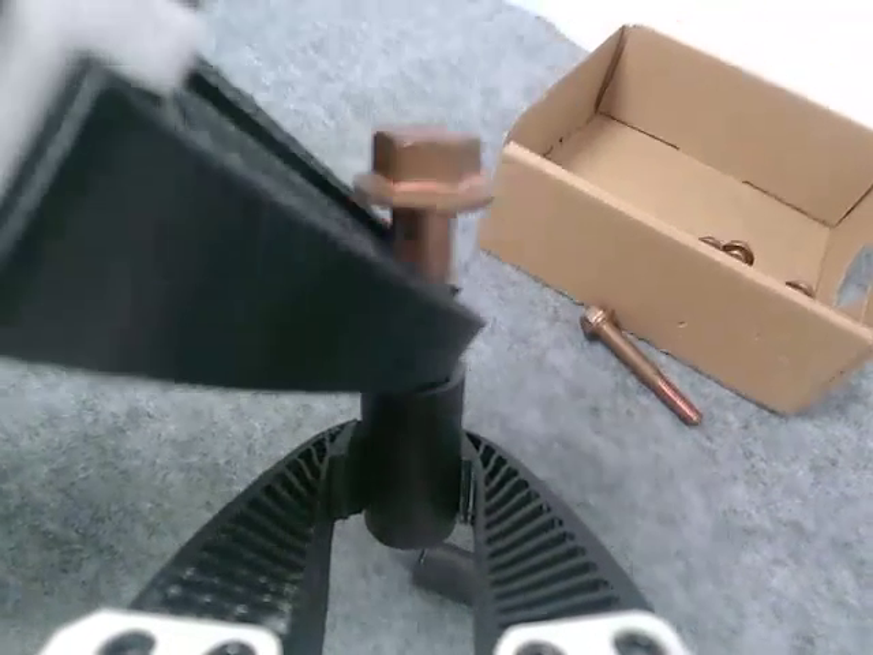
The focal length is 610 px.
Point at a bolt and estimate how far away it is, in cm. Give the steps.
Position in the image: (640, 366)
Edges: (585, 309), (688, 425)
Span in pixels = √((688 − 585)² + (425 − 309)²) = 155 px
Physical span ≈ 7.5 cm
Depth = focal length × physical span / span in pixels = 610 × 7.5 / 155 = 29.5 cm
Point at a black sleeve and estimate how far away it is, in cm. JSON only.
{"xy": [409, 457], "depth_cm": 11.5}
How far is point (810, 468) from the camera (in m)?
0.30
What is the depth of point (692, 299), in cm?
29.4
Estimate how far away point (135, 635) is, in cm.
7.1
